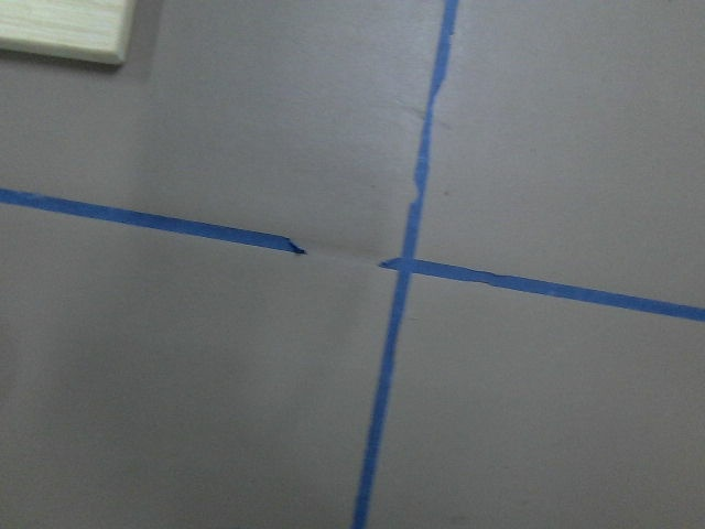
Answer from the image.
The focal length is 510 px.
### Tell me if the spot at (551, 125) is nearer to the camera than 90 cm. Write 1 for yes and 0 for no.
1

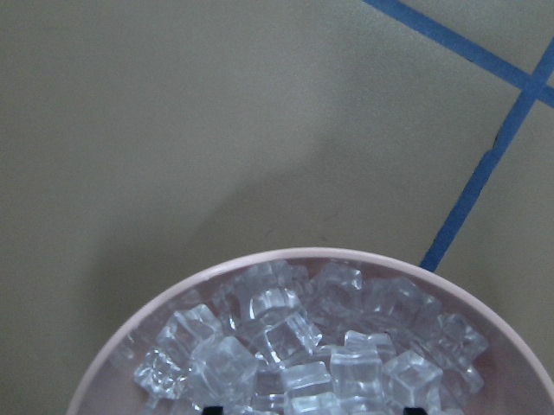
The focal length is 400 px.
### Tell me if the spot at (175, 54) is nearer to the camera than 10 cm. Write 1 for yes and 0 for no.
0

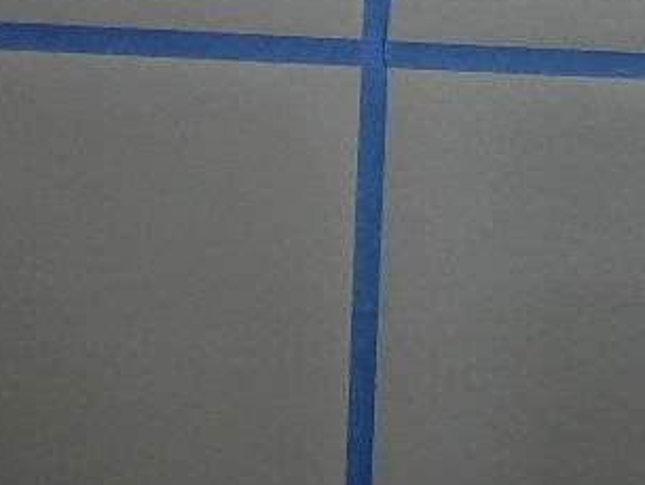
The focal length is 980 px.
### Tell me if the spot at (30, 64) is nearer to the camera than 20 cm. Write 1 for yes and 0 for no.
0

